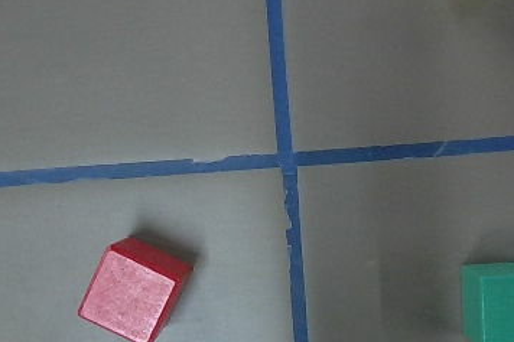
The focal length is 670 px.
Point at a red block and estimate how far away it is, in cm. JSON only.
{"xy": [139, 280], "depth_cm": 40.6}
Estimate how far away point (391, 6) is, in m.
0.437
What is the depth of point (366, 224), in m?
0.454
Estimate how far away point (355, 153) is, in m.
0.448
